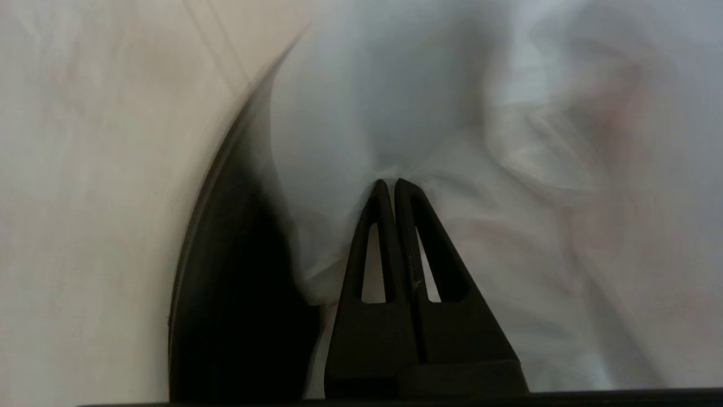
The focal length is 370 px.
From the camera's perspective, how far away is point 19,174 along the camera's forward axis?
0.911 ft

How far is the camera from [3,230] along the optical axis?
0.28m

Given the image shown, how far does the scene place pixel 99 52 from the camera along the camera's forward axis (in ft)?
0.92

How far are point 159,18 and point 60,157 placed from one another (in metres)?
0.13

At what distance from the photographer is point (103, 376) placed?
0.31m

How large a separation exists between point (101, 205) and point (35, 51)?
0.395 ft

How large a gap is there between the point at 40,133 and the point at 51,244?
0.09m

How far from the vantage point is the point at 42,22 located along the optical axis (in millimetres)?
267

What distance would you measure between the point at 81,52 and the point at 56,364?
0.25 m

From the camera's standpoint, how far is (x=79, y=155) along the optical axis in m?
0.29

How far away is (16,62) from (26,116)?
0.04 metres

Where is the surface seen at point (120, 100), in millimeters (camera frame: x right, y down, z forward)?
(-192, -85, 289)

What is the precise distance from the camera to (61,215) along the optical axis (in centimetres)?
29.0

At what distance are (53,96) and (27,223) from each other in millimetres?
101

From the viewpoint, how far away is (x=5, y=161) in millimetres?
274

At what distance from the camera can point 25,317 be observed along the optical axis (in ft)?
0.96

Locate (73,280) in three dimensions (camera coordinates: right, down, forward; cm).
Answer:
(-23.4, 5.8, 29.3)

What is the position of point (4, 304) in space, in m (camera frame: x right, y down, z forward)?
(-0.282, 0.076, 0.287)
